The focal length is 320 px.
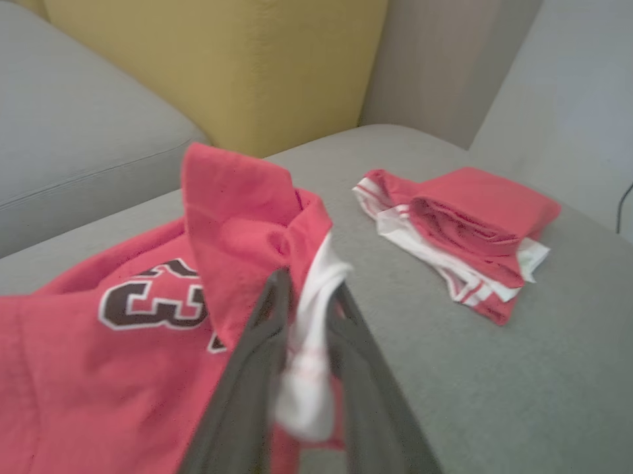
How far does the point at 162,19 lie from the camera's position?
524mm

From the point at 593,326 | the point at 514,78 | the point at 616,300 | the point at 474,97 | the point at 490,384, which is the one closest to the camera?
the point at 490,384

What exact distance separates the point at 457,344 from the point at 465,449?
0.081 metres

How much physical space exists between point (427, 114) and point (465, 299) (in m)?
0.461

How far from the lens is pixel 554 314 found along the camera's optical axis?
31.9cm

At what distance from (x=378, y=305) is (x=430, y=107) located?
497 millimetres

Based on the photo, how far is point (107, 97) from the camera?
578 mm

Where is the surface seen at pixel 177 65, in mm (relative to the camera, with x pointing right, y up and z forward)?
(-237, 294, 547)

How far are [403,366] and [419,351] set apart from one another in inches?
0.83

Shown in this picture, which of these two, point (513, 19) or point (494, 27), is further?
point (513, 19)

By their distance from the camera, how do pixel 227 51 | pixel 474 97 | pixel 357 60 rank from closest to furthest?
pixel 227 51 → pixel 357 60 → pixel 474 97

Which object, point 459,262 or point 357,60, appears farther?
point 357,60

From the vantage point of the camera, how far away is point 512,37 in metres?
0.661

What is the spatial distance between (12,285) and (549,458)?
435mm

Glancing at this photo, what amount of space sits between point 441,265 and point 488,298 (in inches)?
1.98

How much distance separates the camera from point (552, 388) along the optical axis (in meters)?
0.259

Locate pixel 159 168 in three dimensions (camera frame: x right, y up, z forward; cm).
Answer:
(-24.3, 10.6, 49.2)

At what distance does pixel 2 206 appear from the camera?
35.7cm

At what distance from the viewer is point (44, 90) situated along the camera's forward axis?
0.543 metres

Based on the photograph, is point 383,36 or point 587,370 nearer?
point 587,370

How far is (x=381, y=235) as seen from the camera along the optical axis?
0.355 meters

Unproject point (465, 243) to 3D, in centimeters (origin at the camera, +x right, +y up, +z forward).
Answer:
(13.9, -0.6, 30.6)

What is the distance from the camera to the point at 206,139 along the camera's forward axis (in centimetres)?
56.4
